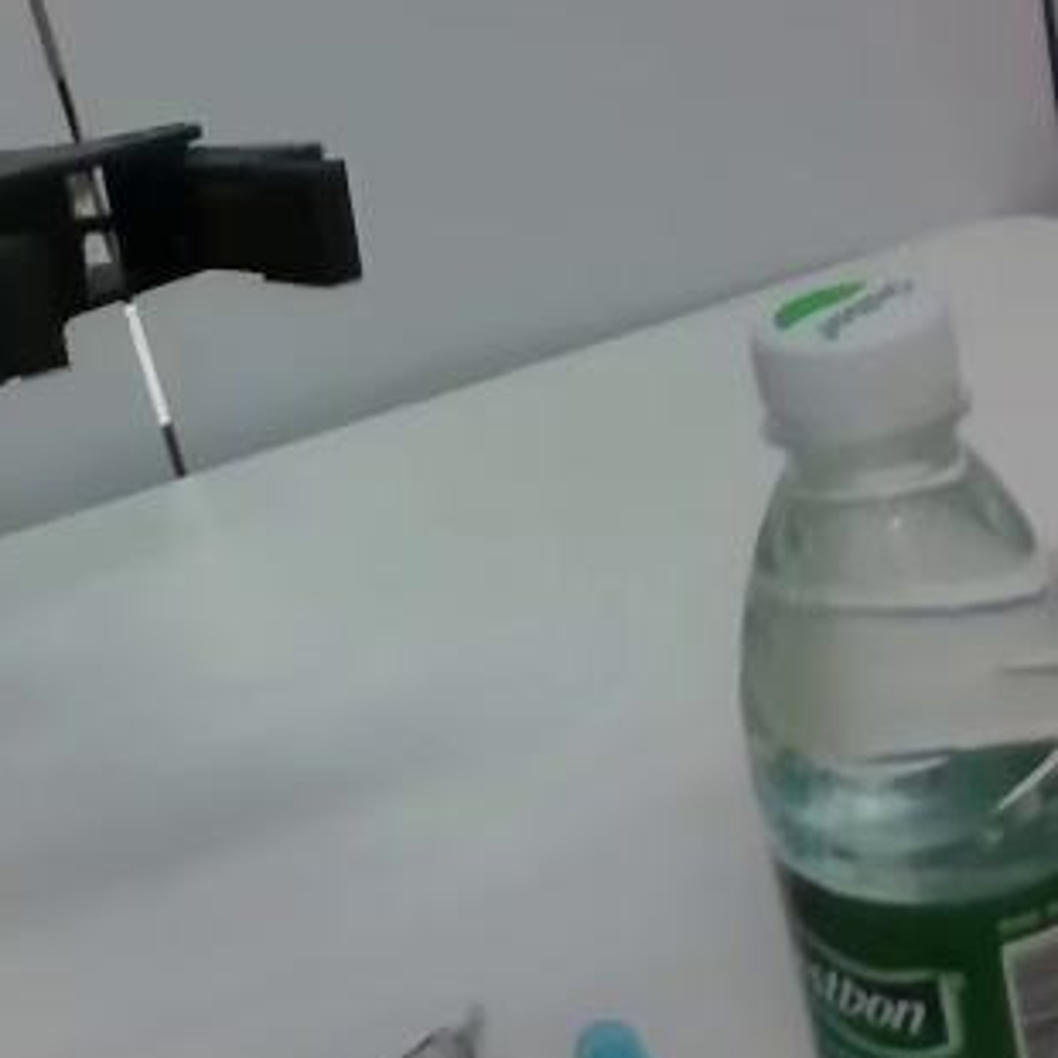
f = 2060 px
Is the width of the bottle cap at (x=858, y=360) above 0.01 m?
Yep.
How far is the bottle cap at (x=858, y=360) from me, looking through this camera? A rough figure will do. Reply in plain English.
The depth of the bottle cap at (x=858, y=360) is 33 cm.
